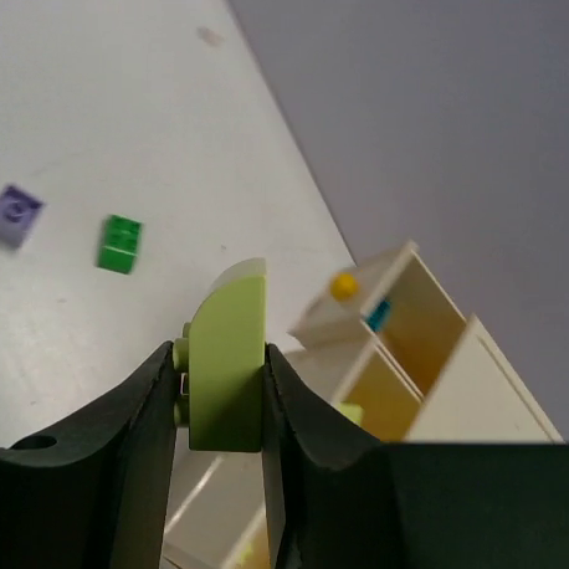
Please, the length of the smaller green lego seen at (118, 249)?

0.049 m

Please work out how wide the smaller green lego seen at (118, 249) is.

0.033 m

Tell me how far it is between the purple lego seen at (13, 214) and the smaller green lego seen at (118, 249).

0.094 m

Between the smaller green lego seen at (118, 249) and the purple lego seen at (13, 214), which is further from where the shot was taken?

The smaller green lego

